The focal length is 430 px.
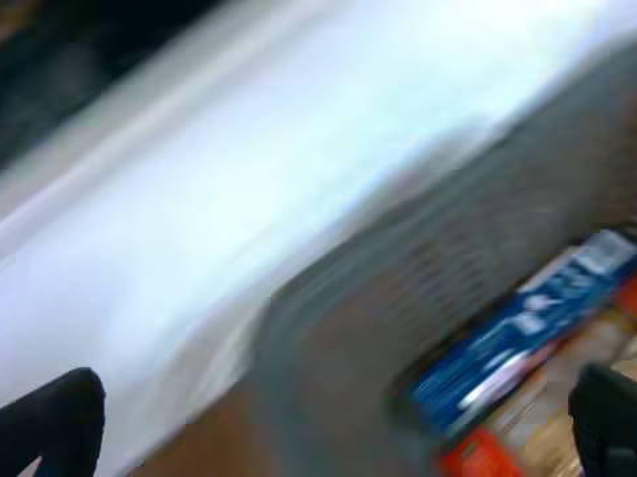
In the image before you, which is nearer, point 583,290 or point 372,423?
point 583,290

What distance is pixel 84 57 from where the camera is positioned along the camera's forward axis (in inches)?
12.96

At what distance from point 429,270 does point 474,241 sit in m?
0.047

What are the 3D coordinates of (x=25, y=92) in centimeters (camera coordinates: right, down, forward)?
(-21.0, -10.6, 32.8)

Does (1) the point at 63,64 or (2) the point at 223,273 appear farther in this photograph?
(2) the point at 223,273

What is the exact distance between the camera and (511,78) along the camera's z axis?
0.488 m

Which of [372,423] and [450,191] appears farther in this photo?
[372,423]

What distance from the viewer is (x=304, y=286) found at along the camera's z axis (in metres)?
0.323

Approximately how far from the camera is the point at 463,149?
52.9cm

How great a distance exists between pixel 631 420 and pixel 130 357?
49.5 centimetres

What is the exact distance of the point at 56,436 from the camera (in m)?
0.073

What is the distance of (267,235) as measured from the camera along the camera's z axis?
466mm

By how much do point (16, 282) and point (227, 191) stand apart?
0.183 m

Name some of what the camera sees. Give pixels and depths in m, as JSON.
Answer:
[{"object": "basket", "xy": [435, 225], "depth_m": 0.320}, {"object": "blue box", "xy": [528, 325], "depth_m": 0.402}]

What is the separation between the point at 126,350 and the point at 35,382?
8.3cm

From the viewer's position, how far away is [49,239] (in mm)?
360

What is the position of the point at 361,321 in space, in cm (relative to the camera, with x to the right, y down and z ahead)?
(3.6, 6.8, 35.4)

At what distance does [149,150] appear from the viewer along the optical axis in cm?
35.3
